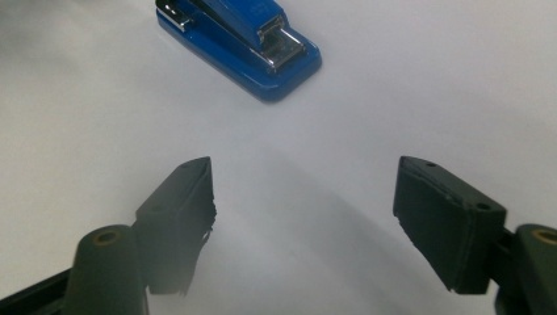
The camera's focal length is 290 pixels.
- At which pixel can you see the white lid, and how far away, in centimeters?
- Not in frame
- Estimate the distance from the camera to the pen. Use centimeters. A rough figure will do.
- Not in view
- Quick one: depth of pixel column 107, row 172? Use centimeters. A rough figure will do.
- 16 cm
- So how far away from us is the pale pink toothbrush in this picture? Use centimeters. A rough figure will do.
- No pale pink toothbrush visible
